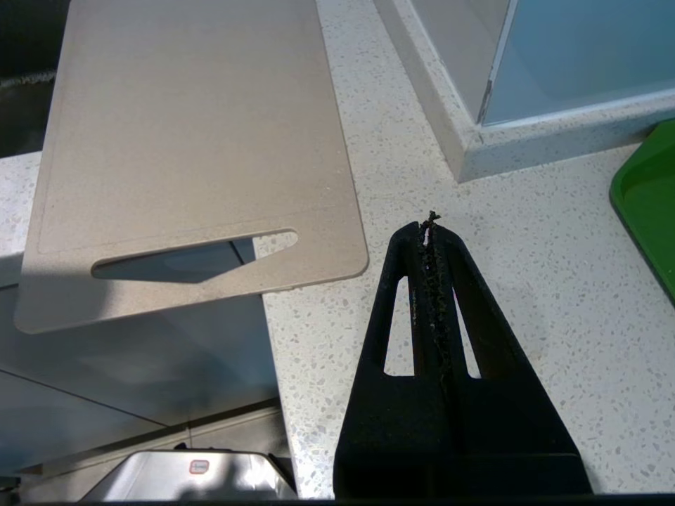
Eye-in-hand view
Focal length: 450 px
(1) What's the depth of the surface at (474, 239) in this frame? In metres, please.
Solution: 0.33 metres
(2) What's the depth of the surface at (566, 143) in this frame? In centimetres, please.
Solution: 34 centimetres
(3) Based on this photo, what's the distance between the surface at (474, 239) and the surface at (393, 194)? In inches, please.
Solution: 3 inches
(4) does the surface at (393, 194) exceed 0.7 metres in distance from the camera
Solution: Nope
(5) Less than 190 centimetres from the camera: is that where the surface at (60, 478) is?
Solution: Yep
